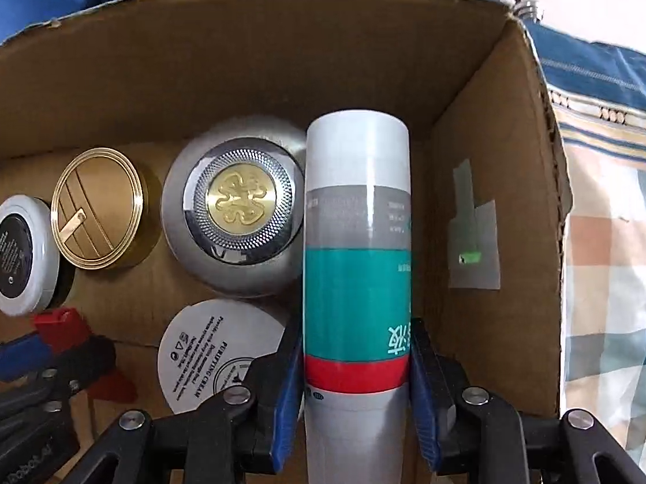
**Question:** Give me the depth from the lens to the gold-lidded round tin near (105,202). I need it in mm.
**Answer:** 139 mm

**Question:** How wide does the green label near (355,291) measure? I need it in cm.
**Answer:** 3.1 cm

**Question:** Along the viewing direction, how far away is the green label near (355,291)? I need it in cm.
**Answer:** 9.4 cm

